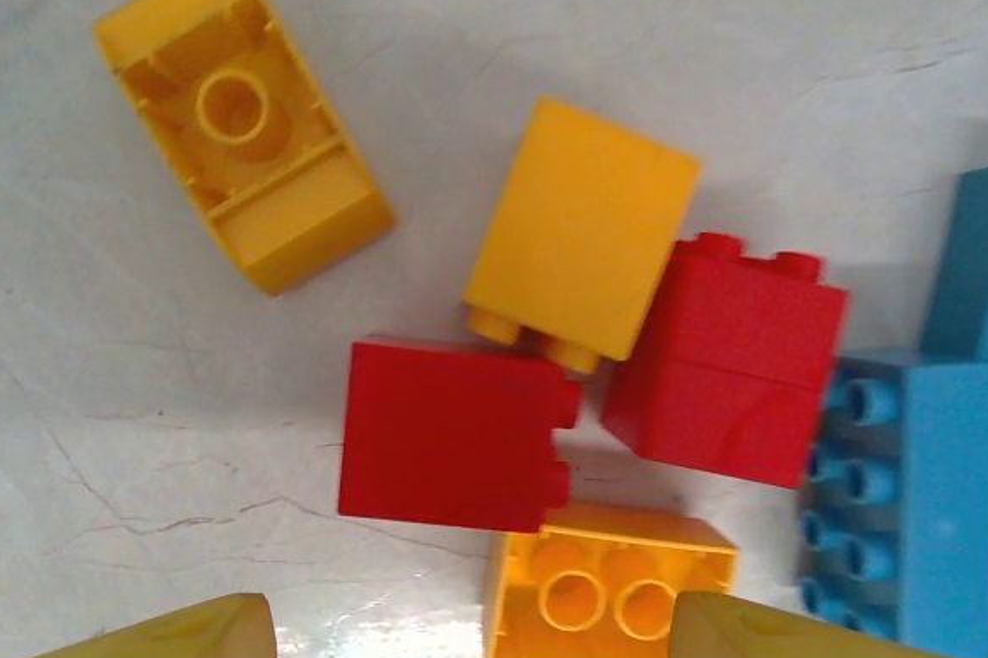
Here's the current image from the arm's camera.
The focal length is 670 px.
If the box drawn around the yellow lego at pixel (595, 199) is expanded until it covers the long blue brick at pixel (898, 515) too, which vertical edge of the box stays where it was, the right or left one? Left.
Taking rightward in the camera view as positive, is the sideways position of the long blue brick at pixel (898, 515) minus that of the gripper positive or negative? Positive.
